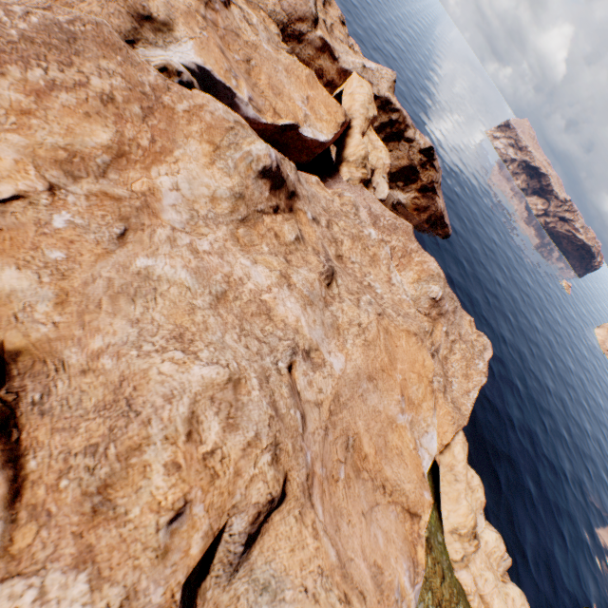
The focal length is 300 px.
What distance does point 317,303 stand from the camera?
2023 centimetres

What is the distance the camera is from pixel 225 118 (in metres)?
21.7

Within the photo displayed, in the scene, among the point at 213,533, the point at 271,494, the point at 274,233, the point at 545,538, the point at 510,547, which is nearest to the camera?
the point at 213,533

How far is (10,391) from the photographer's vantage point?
1026 centimetres

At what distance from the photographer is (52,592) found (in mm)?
8266

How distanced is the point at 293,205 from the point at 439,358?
26414mm

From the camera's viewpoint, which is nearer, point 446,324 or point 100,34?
point 100,34

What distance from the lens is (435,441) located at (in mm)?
22172

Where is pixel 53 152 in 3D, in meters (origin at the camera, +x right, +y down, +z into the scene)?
(-11.42, -6.91, 13.87)

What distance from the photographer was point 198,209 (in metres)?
18.3

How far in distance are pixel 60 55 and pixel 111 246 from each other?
1006 cm

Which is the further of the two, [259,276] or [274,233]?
[274,233]

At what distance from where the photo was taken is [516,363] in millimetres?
67312

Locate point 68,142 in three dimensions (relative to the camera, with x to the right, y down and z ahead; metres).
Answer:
(-11.17, -7.65, 14.45)

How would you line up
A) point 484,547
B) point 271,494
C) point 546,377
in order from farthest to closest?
point 546,377
point 484,547
point 271,494

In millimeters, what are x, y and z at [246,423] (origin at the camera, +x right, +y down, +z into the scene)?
(-2385, 4948, 12617)

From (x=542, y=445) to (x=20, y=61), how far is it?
278 ft

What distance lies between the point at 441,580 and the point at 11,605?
34002 millimetres

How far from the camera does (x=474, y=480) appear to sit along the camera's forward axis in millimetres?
35156

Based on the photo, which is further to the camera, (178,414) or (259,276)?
(259,276)

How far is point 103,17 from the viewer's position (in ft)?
61.0

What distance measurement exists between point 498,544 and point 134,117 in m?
54.7

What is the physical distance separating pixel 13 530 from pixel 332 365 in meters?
14.5
